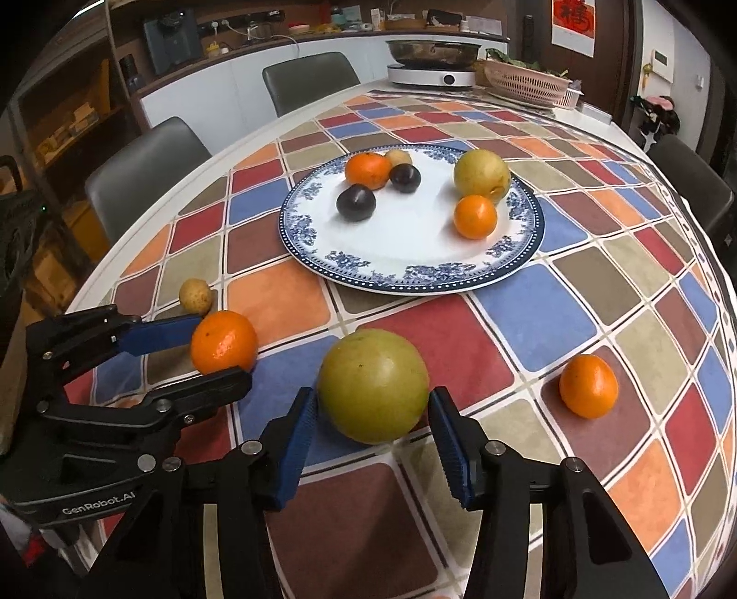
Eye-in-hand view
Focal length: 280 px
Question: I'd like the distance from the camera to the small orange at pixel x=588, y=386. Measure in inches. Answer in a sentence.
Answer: Along the camera's viewing axis, the small orange at pixel x=588, y=386 is 4.0 inches out.

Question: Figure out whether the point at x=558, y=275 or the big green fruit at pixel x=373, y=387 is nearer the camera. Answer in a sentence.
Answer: Looking at the big green fruit at pixel x=373, y=387 and the point at x=558, y=275, the camera sits closer to the big green fruit at pixel x=373, y=387.

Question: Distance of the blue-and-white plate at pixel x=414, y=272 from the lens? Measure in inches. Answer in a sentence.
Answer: From the lens, the blue-and-white plate at pixel x=414, y=272 is about 6.6 inches away.

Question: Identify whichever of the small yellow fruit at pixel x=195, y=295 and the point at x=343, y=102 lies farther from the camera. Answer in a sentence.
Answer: In terms of distance to the camera, between the small yellow fruit at pixel x=195, y=295 and the point at x=343, y=102 the larger belongs to the point at x=343, y=102.

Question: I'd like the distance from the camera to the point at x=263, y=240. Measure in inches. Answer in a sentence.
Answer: The camera sees the point at x=263, y=240 at a depth of 8.6 inches.

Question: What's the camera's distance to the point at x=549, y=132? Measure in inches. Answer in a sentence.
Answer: The range from the camera to the point at x=549, y=132 is 13.9 inches.

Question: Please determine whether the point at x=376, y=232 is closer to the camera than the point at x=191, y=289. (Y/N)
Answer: N

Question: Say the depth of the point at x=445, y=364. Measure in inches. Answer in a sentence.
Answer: The camera sees the point at x=445, y=364 at a depth of 5.6 inches.

